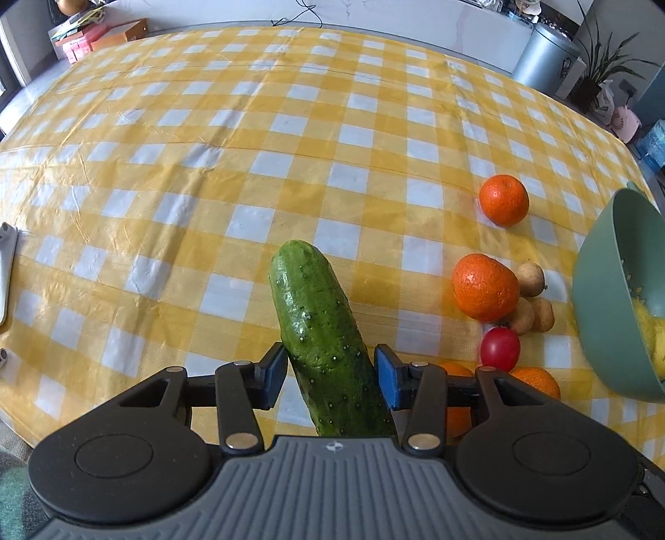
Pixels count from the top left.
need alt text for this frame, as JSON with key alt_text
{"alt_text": "Black gripper reaching toward a cucumber on a checked tablecloth, with oranges and a bowl to the right"}
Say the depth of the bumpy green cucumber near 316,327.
14 centimetres
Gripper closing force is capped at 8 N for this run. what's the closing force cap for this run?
8 N
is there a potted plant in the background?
yes, top right
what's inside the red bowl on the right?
bowl's green, not red; something yellow inside
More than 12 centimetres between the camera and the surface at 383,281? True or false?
true
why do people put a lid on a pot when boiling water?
It traps heat so the water boils faster.
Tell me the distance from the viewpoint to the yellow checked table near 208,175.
23 centimetres
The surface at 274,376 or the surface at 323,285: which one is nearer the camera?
the surface at 274,376
